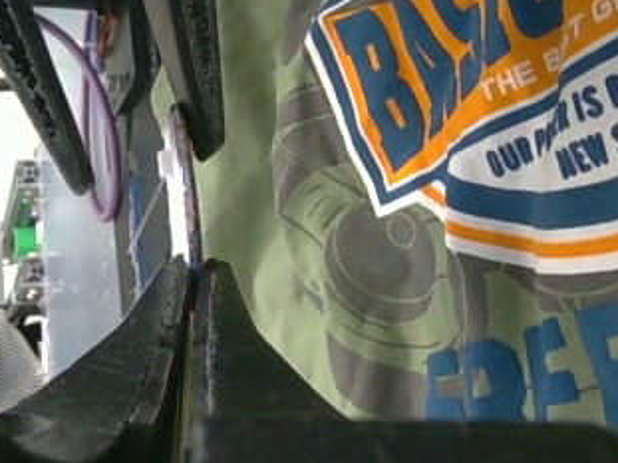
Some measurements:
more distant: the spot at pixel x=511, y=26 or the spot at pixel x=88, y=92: spot at pixel x=88, y=92
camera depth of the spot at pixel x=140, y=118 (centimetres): 45.7
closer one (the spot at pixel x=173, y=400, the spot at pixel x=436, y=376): spot at pixel x=173, y=400
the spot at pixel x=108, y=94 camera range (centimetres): 49.3
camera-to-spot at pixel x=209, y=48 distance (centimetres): 13.5
